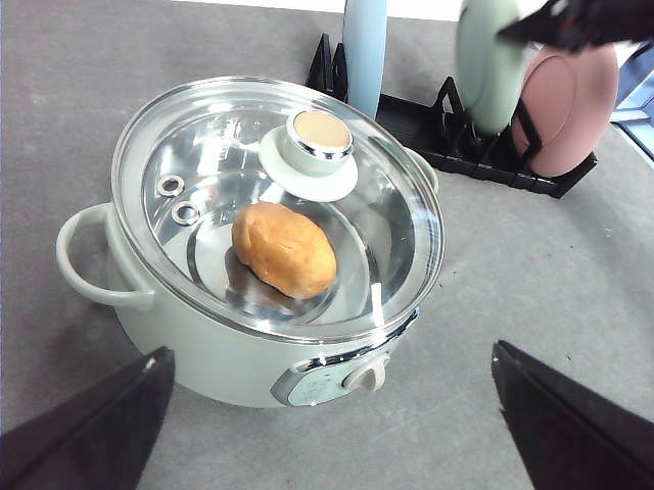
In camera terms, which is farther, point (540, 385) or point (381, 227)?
point (381, 227)

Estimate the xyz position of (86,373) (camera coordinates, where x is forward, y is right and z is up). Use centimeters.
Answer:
(35.3, -19.2, -9.8)

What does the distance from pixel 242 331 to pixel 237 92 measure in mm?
209

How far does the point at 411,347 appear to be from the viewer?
0.466 m

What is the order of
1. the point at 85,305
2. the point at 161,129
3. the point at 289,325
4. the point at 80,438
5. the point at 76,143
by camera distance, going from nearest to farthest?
1. the point at 80,438
2. the point at 289,325
3. the point at 161,129
4. the point at 85,305
5. the point at 76,143

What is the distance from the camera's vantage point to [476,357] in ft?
1.598

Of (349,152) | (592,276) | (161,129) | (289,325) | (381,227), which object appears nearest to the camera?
(289,325)

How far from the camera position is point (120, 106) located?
52.4cm

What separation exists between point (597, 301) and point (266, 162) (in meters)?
0.504

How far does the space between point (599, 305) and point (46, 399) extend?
609mm

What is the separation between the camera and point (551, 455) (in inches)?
3.80

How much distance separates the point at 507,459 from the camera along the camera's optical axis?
43.0cm

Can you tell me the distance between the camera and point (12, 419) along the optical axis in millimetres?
320

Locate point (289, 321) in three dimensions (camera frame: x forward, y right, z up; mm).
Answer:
(393, -43, -65)

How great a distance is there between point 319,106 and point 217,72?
10.58 inches

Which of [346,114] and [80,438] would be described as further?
[346,114]

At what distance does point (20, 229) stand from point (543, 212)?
2.098 feet

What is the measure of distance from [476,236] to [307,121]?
1.198 feet

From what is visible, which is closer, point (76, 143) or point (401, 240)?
point (401, 240)

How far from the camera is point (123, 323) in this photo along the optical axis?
0.342 meters

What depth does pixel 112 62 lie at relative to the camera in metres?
0.561

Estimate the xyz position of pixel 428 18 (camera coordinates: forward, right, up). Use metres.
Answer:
(0.954, 0.181, 0.461)

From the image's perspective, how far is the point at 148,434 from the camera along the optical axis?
0.357ft
